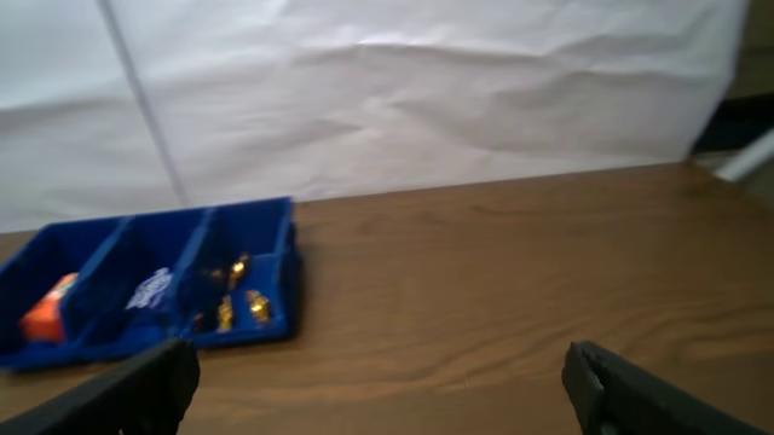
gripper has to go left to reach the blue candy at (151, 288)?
Yes
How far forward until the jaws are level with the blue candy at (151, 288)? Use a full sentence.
Projected onto the approach axis, the distance from the fingertips to the blue candy at (151, 288) comes to 0.28m.
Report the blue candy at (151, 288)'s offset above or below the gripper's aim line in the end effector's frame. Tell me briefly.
Move 0.20m down.
